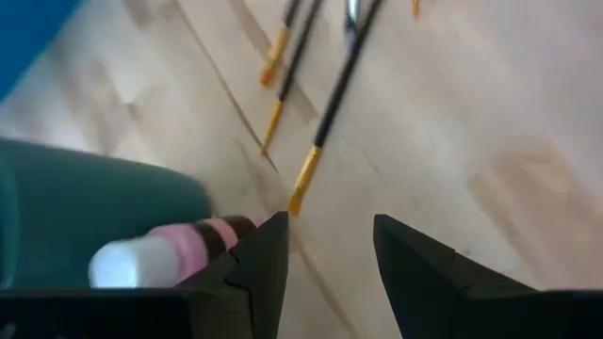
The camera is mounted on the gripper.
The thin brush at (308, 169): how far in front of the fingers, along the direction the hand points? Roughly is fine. 0.09 metres.
